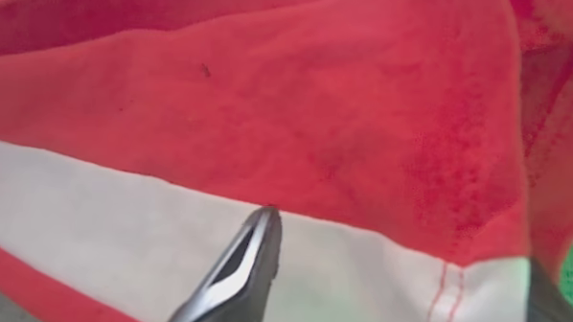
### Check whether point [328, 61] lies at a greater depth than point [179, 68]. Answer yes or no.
No

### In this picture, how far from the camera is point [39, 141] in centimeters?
Approximately 17.2 centimeters

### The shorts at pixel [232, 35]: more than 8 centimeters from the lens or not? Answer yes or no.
Yes

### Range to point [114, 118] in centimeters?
Approximately 15.9 centimeters

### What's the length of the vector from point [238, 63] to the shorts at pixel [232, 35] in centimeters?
Approximately 0.9 centimeters

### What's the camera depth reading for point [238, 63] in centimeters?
Approximately 14.1 centimeters

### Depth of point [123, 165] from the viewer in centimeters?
Approximately 15.6 centimeters

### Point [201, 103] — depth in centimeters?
Approximately 14.5 centimeters

